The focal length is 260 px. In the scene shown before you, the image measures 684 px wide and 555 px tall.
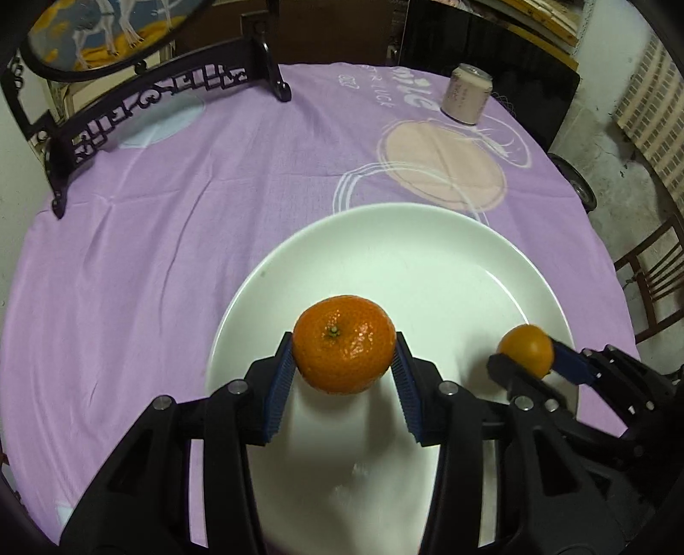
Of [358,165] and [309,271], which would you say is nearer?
[309,271]

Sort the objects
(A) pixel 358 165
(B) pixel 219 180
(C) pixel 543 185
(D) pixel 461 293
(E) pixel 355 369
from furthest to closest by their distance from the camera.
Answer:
(C) pixel 543 185, (A) pixel 358 165, (B) pixel 219 180, (D) pixel 461 293, (E) pixel 355 369

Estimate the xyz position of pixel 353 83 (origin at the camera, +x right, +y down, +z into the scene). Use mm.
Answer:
(18, -306, 350)

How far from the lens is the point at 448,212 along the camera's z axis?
0.18 meters

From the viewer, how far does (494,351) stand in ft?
0.54

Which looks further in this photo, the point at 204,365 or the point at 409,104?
the point at 409,104

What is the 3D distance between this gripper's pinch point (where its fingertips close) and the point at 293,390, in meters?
0.05

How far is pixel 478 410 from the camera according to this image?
64 mm

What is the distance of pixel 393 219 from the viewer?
0.591 feet

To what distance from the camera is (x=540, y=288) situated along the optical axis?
165 mm

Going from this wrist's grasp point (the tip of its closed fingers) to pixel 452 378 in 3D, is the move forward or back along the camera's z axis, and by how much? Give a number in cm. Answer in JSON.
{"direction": "forward", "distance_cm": 2.4}

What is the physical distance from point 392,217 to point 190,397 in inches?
7.29

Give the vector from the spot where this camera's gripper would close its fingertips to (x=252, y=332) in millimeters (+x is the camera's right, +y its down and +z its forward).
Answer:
(-50, 0, 10)

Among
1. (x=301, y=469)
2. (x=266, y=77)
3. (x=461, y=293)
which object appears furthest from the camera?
(x=266, y=77)

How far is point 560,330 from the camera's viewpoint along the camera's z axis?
0.495 feet

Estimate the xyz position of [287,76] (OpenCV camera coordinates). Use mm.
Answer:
(-91, -328, 347)

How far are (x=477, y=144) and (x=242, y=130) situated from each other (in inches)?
12.06

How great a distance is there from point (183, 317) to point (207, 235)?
70 mm

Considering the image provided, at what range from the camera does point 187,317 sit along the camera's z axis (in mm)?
159

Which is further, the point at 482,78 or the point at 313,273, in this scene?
the point at 482,78

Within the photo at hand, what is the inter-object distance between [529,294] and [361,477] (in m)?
0.18

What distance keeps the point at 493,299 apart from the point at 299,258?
14.8cm

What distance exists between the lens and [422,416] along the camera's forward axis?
0.07 metres

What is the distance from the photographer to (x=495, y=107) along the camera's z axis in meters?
0.38

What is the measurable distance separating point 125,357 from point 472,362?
9.85 inches

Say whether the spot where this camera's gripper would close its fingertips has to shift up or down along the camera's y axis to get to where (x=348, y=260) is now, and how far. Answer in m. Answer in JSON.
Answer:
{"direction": "up", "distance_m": 0.042}

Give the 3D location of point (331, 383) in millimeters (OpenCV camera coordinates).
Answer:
(-4, 44, 95)
